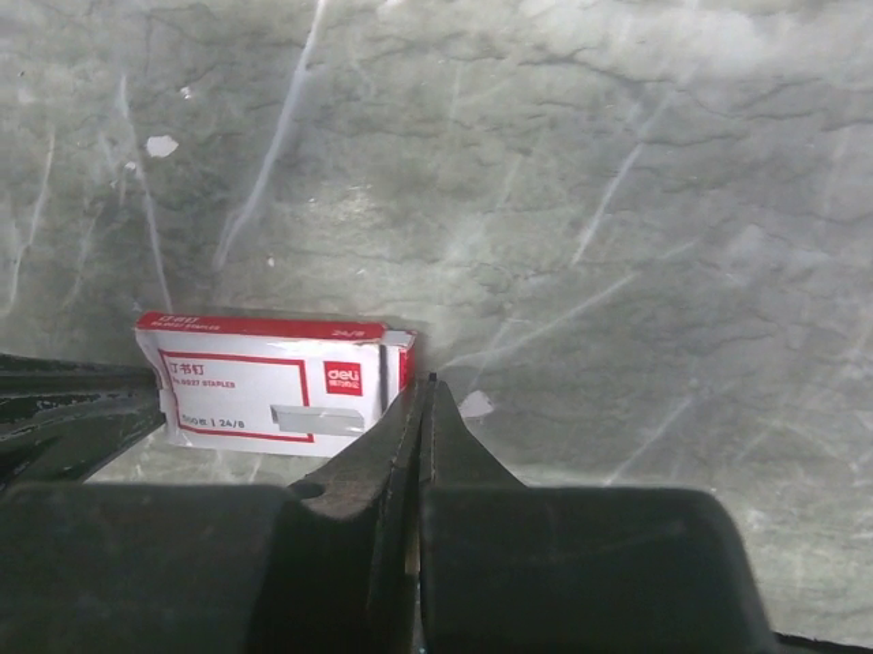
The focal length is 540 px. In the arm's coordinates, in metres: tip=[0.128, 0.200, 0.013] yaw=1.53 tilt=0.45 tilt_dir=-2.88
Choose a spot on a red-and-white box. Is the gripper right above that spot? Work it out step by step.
Red-and-white box: at (250, 384)
Where the gripper would land: (429, 383)
Offset right in the image: about -0.047 m
Offset up in the image: about 0.004 m
Image right, in the arm's axes = (cos(yaw), sin(yaw)) = (cos(1.53), sin(1.53)) = (0.041, 0.999)
Image up, in the arm's axes = (-sin(yaw), cos(yaw)) = (-0.999, 0.041)
Move = offset right * image right + offset up * image up = -0.047 * (0.041, 0.999) + 0.004 * (-0.999, 0.041) = (-0.006, -0.047) m
New position = tip + move = (0.128, 0.200) + (-0.006, -0.047) = (0.122, 0.153) m
Length of the move = sqrt((-0.006)^2 + (-0.047)^2) = 0.047 m
Lined up (within 0.02 m)? 0.047 >= 0.02, so no
